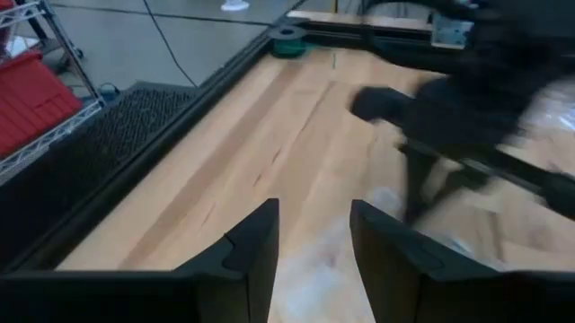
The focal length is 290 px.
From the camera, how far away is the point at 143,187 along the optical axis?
318 mm

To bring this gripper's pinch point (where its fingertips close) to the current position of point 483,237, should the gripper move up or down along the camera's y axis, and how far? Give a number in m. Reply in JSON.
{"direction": "down", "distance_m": 0.045}

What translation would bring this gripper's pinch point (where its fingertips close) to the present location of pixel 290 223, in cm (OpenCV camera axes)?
(-0.9, 3.7, 16.4)

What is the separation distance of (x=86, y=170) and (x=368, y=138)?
1.740 ft

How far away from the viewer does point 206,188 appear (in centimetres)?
31.2

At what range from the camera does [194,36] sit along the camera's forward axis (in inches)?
103.12

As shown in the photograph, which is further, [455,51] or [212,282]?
[455,51]

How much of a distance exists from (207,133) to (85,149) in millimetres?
389

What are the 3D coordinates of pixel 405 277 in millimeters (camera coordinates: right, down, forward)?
(26, 26, 66)

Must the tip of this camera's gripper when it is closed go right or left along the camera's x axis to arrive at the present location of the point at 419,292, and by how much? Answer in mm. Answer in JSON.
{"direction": "right", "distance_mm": 17}

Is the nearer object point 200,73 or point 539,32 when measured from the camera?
point 539,32

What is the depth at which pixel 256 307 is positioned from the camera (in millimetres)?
68

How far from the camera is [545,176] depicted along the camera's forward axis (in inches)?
7.20

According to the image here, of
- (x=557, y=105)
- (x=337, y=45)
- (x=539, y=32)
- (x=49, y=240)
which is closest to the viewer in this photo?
(x=539, y=32)

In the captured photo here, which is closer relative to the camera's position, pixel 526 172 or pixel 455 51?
pixel 526 172

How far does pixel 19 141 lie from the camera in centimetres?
90.6

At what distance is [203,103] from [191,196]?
0.523ft

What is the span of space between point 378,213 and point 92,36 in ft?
11.546

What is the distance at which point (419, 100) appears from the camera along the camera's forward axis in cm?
17.6

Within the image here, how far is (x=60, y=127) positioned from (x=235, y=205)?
1.020 meters

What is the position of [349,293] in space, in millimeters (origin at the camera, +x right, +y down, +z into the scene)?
(46, 101, 225)

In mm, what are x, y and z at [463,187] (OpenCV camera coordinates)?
(128, 17, 213)

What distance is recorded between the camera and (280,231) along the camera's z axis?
268mm

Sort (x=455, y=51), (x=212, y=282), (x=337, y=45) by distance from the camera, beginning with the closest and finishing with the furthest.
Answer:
(x=212, y=282) → (x=455, y=51) → (x=337, y=45)

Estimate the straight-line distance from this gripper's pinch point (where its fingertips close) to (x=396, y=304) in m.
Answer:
0.045

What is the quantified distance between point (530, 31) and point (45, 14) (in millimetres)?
1167

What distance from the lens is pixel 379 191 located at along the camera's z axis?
0.968ft
